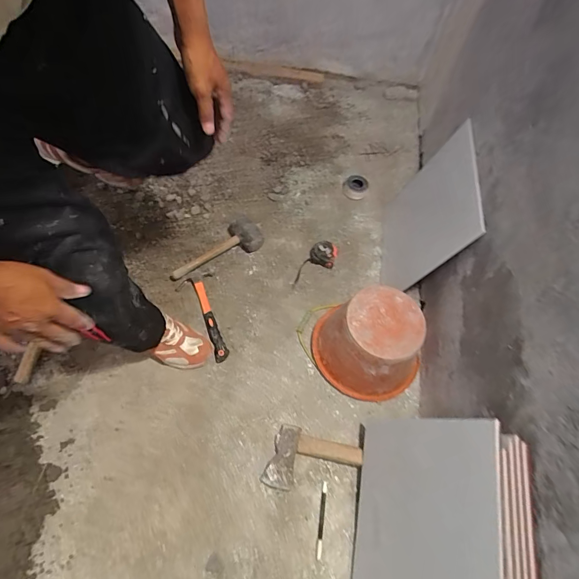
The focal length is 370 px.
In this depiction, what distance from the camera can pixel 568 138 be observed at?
57.5 centimetres

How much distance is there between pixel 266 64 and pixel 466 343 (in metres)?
1.535

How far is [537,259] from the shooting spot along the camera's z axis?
0.590m

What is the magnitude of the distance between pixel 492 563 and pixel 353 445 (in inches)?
13.06

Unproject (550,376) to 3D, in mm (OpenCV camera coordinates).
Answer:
(363, 120, 516)

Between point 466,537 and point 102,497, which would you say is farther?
point 102,497

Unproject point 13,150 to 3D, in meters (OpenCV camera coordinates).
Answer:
(-0.330, -0.166, 0.443)

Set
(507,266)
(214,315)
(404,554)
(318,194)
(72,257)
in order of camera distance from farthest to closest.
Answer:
(318,194) > (214,315) > (404,554) > (507,266) > (72,257)

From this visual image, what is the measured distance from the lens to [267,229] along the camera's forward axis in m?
1.235

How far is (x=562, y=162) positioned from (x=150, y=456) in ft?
3.297

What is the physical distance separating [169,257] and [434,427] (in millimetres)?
886

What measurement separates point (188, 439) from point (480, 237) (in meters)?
0.819

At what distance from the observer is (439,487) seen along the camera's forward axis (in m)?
0.808

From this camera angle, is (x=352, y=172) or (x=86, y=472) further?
(x=352, y=172)

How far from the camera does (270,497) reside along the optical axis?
2.770 ft

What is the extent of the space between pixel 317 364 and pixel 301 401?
0.355 ft

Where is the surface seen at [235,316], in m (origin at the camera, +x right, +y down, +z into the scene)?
(-0.157, 0.077, 1.074)

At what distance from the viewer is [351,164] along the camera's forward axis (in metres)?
1.463

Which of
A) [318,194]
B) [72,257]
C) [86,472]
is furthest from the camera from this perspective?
[318,194]

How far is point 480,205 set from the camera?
2.730ft

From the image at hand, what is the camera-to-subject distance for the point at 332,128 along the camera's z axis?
1.601 meters

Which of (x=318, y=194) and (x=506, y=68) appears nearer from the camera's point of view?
(x=506, y=68)

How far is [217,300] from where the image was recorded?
3.589ft
